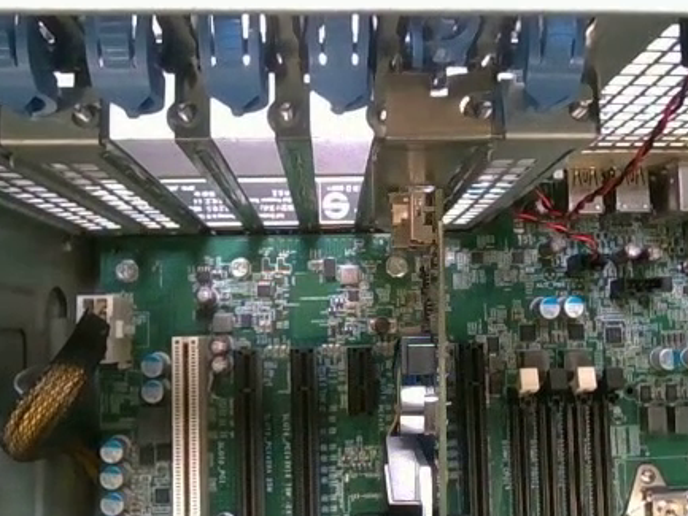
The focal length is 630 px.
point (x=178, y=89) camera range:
0.127 m
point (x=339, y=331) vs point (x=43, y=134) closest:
point (x=43, y=134)
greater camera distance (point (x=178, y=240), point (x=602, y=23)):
point (x=178, y=240)
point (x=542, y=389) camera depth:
0.221 m
